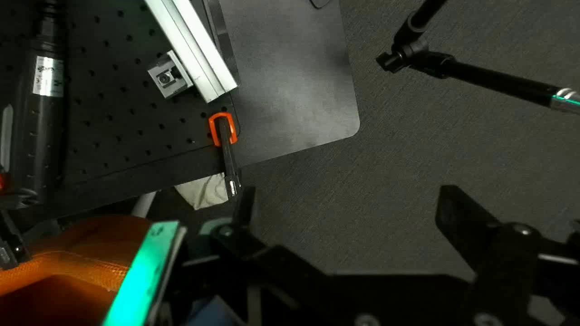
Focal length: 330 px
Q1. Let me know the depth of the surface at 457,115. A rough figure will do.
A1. The surface at 457,115 appears at a camera distance of 1.27 metres.

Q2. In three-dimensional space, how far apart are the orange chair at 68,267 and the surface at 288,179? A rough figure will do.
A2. The surface at 288,179 lies at a distance from the orange chair at 68,267 of about 0.85 metres.

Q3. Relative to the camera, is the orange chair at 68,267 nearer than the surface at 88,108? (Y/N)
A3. N

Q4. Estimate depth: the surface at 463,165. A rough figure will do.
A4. Relative to the camera, the surface at 463,165 sits at a depth of 1.32 metres.

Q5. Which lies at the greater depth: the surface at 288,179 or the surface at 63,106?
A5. Of the surface at 288,179 and the surface at 63,106, the more distant from the viewpoint is the surface at 288,179.

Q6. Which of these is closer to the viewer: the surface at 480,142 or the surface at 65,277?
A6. The surface at 480,142 and the surface at 65,277 differ in depth, and the closer of them is the surface at 65,277.

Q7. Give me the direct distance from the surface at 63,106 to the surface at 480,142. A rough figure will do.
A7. distance from the surface at 63,106 to the surface at 480,142 is roughly 1.37 metres

